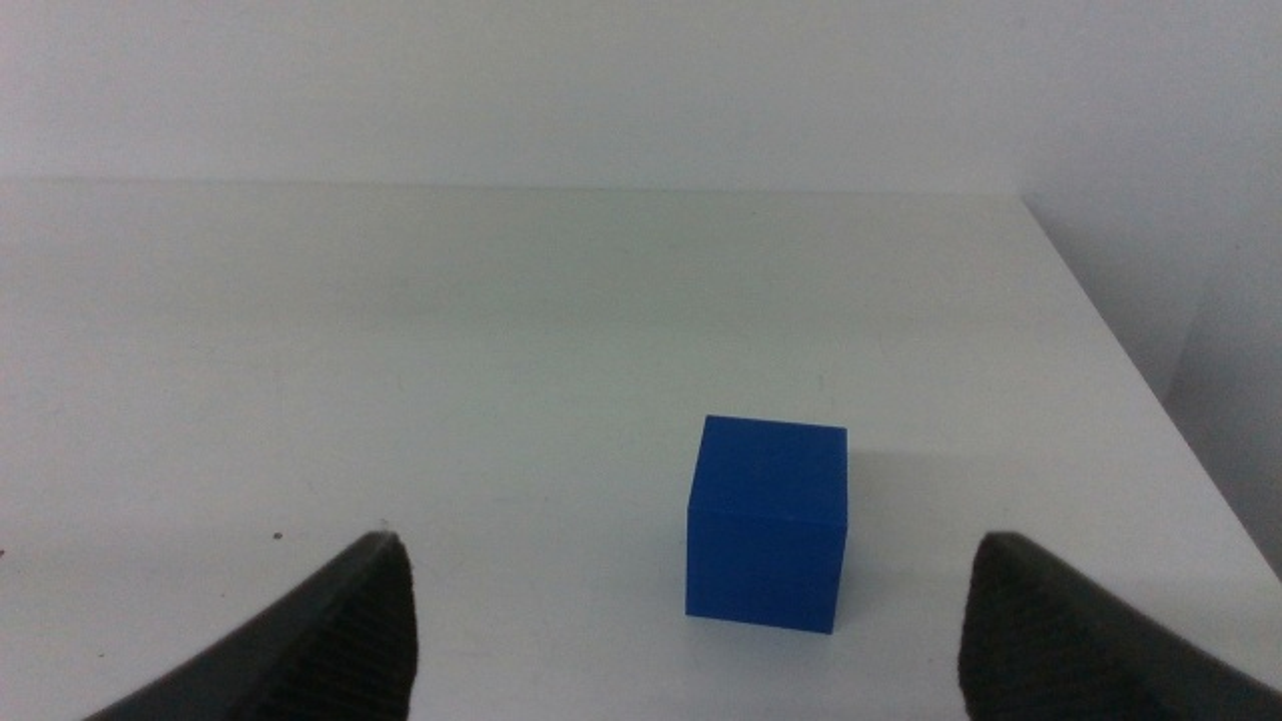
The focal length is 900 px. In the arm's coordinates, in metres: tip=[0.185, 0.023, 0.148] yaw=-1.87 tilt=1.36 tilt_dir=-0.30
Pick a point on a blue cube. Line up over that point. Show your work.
Blue cube: at (766, 523)
Spot straight below the gripper: below the image
Gap right in the image ≈ 0.033 m
Gap up in the image ≈ 0.124 m
Image right, in the arm's axes = (cos(yaw), sin(yaw)) = (cos(-1.87), sin(-1.87)) = (-0.295, -0.956)
Image up, in the arm's axes = (-sin(yaw), cos(yaw)) = (0.956, -0.295)
Move = gap right × image right + gap up × image up = 0.033 × (-0.295, -0.956) + 0.124 × (0.956, -0.295) = (0.109, -0.068) m
Target = tip + move = (0.185, 0.023) + (0.109, -0.068) = (0.294, -0.045) m
Length of the move = √(0.109² + (-0.068)²) = 0.128 m
Lined up already (within 0.02 m)? 0.128 ≥ 0.02, so no
